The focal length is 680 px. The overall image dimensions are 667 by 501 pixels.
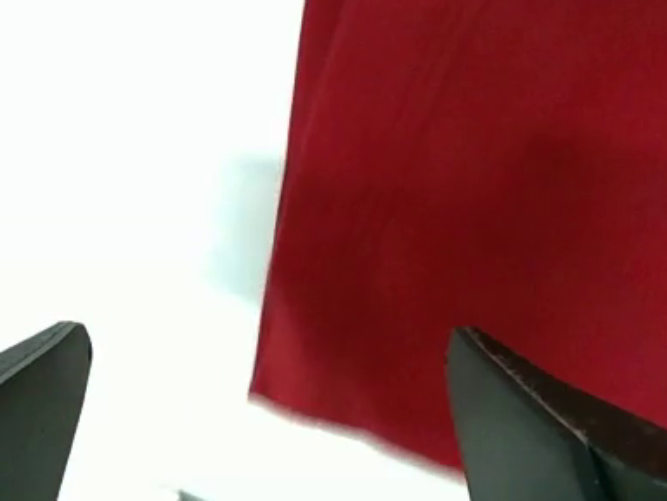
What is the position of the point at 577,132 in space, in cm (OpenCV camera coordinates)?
(5.0, -2.4, 14.3)

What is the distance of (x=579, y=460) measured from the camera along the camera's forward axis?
8.2 centimetres

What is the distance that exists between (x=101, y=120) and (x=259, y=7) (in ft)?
0.195

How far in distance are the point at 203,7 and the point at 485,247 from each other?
8.8 cm

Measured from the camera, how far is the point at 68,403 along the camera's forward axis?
0.136 m

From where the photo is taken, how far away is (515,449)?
0.106 meters

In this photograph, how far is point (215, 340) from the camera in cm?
21.9

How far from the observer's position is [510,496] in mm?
109

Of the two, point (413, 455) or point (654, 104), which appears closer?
point (654, 104)

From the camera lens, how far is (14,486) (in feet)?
0.357

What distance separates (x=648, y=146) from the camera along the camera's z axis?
0.459ft

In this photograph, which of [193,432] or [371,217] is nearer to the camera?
[371,217]

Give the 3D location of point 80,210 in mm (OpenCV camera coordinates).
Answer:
(-78, -12, 206)

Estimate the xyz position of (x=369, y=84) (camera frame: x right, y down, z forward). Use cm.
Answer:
(0.8, -3.7, 15.5)

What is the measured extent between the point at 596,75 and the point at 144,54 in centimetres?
10.5

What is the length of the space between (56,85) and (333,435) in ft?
0.457

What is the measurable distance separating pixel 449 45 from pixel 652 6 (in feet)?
0.124

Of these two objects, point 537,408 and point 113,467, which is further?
point 113,467

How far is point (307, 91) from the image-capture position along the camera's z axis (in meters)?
0.161

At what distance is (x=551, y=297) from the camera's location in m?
0.167

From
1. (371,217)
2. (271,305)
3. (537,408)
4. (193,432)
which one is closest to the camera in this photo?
(537,408)

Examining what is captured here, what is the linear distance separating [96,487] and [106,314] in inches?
4.15

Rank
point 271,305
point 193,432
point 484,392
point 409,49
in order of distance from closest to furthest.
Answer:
point 484,392 → point 409,49 → point 271,305 → point 193,432
